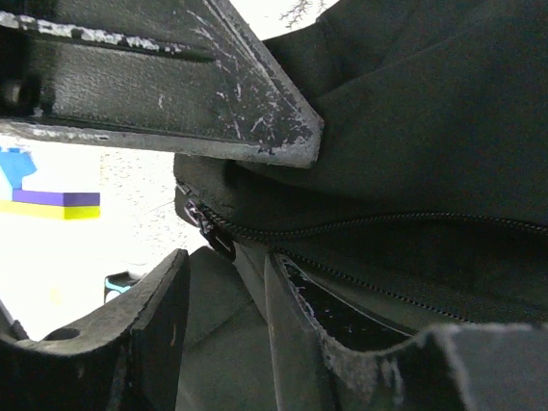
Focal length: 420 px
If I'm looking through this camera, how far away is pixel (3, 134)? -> 8.7 centimeters
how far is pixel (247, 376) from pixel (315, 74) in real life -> 15.5 centimeters
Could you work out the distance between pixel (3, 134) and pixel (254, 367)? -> 16.3 centimeters
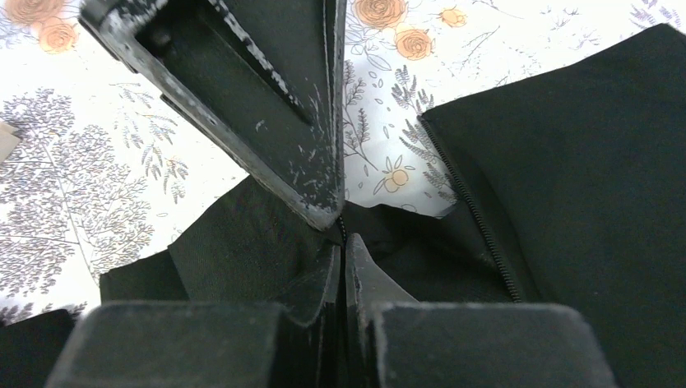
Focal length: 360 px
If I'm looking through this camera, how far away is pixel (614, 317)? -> 18.4 centimeters
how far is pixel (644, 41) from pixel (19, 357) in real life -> 43.3 centimeters
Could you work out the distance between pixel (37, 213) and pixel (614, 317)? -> 34.8 centimeters
